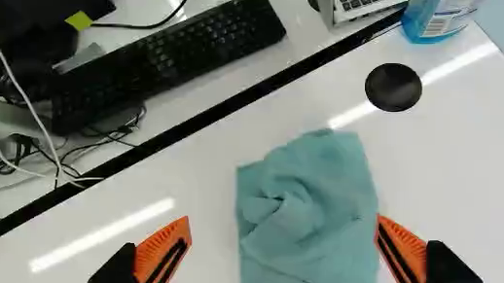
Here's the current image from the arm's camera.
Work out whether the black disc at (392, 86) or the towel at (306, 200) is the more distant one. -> The farther one is the black disc.
